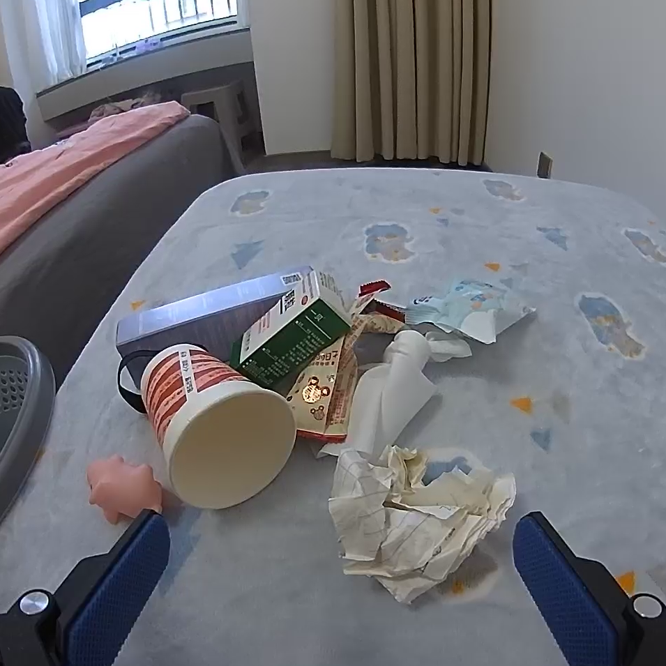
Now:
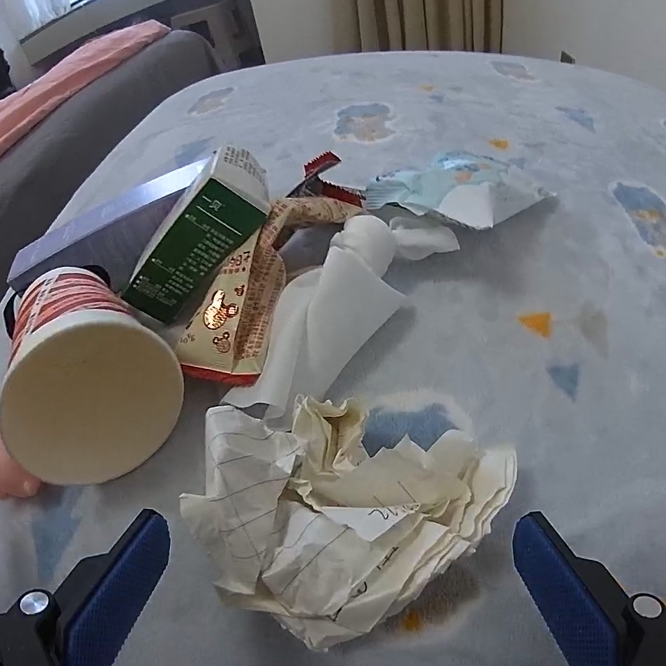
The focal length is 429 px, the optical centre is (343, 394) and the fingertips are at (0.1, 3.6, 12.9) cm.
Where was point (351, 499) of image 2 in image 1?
[424, 503]
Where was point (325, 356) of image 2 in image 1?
[392, 424]
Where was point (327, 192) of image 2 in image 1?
[379, 309]
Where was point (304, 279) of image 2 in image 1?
[374, 372]
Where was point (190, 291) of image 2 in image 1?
[286, 374]
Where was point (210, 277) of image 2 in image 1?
[303, 365]
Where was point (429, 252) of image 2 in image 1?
[450, 357]
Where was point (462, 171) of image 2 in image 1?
[475, 300]
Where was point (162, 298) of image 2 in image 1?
[263, 378]
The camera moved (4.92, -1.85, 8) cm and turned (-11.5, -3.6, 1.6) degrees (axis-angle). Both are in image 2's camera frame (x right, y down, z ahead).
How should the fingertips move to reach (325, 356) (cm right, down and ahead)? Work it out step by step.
Match in image 1: (392, 424)
Lens distortion: small
Corrected for the turn = (392, 424) rotated by (11.5, 3.6, -1.6) degrees = (420, 336)
Shift in x = 420 - 325 = 95 px
Pixels from centre = 420 - 343 = 77 px
Depth = (focal length · move right - pixels from centre · move ahead) / shift = (429 · 4.92 - 77 · 8) / 95 = (2110.68 - 616) / 95 = 1494.68 / 95 = 15.7 cm
Right of the camera = (x - centre x) · depth / focal length = (325 - 343) · 15.7 / 429 = -0.7 cm
Down from the camera = (y - centre y) · depth / focal length = (356 - 394) · 15.7 / 429 = -1.4 cm
From the fingertips = (right, down, depth) - fingertips = (-0.7, -1.4, 15.7) - (0.1, 3.6, 12.9) = (-0.8, -5.0, 2.8) cm
Between the fingers? no
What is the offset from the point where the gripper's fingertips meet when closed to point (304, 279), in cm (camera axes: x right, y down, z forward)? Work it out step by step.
Match in image 1: (374, 372)
Lens distortion: small
Corrected for the turn = (374, 372) rotated by (11.5, 3.6, -1.6) degrees = (401, 282)
Shift in x = 401 - 304 = 97 px
Pixels from centre = 401 - 343 = 58 px
Depth = (focal length · move right - pixels from centre · move ahead) / shift = (429 · 4.92 - 58 · 8) / 97 = (2110.68 - 464) / 97 = 1646.68 / 97 = 17.0 cm
Right of the camera ≈ -1.6 cm
Down from the camera ≈ -4.7 cm
From the fingertips = (right, down, depth) - fingertips = (-1.6, -4.7, 17.0) - (0.1, 3.6, 12.9) = (-1.7, -8.3, 4.1) cm
Between the fingers? no
